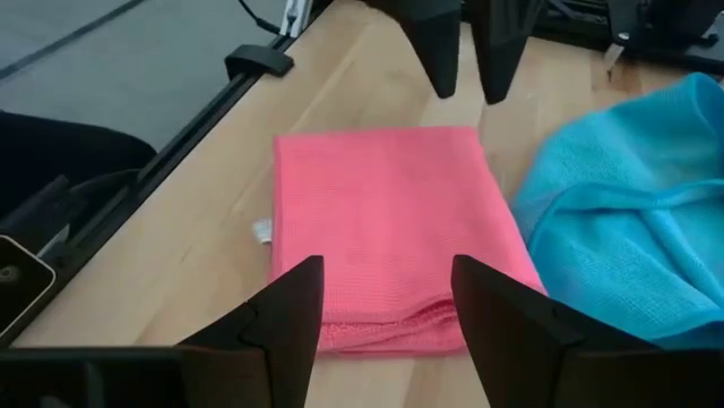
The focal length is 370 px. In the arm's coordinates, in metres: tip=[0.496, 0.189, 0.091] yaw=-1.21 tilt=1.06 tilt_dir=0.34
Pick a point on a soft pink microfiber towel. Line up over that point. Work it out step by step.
Soft pink microfiber towel: at (390, 204)
Where the gripper would land: (374, 366)
Gap right in the picture ≈ 0.011 m
Gap up in the picture ≈ 0.090 m
Picture right, in the arm's axes = (cos(yaw), sin(yaw)) = (cos(-1.21), sin(-1.21)) = (0.353, -0.936)
Picture up, in the arm's axes = (-sin(yaw), cos(yaw)) = (0.936, 0.353)
Move = gap right × picture right + gap up × picture up = 0.011 × (0.353, -0.936) + 0.090 × (0.936, 0.353) = (0.088, 0.021) m
Target = tip + move = (0.496, 0.189) + (0.088, 0.021) = (0.584, 0.210) m
Length of the move = √(0.088² + 0.021²) = 0.090 m
Lined up already (within 0.02 m)? 0.090 ≥ 0.02, so no
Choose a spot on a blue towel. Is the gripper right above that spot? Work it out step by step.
Blue towel: at (619, 203)
Where the gripper would land: (374, 366)
Gap right in the picture ≈ 0.154 m
Gap up in the picture ≈ 0.090 m
Picture right, in the arm's axes = (cos(yaw), sin(yaw)) = (cos(-1.21), sin(-1.21)) = (0.353, -0.936)
Picture up, in the arm's axes = (-sin(yaw), cos(yaw)) = (0.936, 0.353)
Move = gap right × picture right + gap up × picture up = 0.154 × (0.353, -0.936) + 0.090 × (0.936, 0.353) = (0.139, -0.112) m
Target = tip + move = (0.496, 0.189) + (0.139, -0.112) = (0.635, 0.077) m
Length of the move = √(0.139² + (-0.112)²) = 0.179 m
Lined up (within 0.02 m)? 0.179 ≥ 0.02, so no
